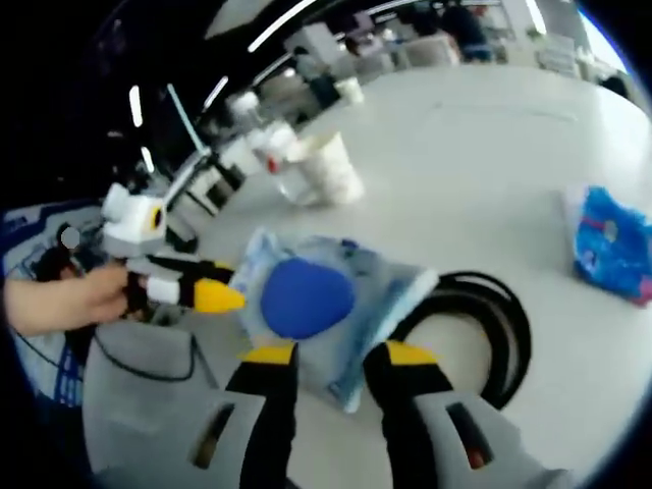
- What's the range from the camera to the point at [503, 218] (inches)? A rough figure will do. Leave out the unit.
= 6
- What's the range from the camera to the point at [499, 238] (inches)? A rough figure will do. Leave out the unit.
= 6
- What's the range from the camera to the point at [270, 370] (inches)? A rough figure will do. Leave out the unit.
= 3
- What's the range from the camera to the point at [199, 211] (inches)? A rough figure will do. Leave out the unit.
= 56
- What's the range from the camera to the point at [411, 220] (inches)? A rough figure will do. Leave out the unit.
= 8
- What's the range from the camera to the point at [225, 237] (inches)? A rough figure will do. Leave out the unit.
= 15
